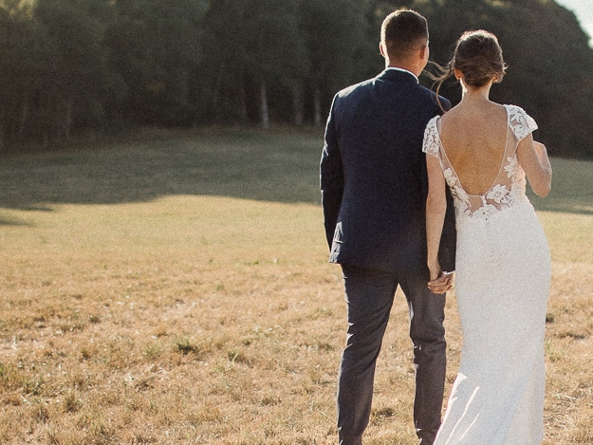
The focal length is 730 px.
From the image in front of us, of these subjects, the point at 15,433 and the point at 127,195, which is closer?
the point at 15,433

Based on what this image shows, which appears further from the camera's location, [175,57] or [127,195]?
[175,57]

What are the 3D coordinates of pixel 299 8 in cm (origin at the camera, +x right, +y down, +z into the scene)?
(33, -1496, 5122)

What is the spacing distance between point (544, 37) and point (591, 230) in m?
47.8

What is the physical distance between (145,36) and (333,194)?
140 ft

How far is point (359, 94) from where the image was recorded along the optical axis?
4809 mm

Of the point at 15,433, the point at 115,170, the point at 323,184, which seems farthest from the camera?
the point at 115,170

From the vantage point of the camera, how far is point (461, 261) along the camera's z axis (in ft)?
15.2

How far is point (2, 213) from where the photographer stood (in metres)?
25.8

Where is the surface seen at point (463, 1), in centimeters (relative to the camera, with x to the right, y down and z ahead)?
(1487, -1988, 6311)

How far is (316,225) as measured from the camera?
21.4 m

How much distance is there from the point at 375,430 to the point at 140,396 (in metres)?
2.18

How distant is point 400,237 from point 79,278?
903cm

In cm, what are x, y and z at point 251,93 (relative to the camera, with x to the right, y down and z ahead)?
(-308, -982, 5682)

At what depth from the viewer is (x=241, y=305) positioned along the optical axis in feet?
33.7

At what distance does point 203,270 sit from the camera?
532 inches

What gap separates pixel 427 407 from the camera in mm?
5022

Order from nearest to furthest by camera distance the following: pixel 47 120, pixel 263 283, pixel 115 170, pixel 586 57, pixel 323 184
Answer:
1. pixel 323 184
2. pixel 263 283
3. pixel 115 170
4. pixel 47 120
5. pixel 586 57

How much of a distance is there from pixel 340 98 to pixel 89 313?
6139mm

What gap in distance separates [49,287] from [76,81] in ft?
110

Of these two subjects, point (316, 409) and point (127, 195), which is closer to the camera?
point (316, 409)

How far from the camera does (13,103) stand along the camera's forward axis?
44166 mm

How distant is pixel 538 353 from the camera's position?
14.9 ft
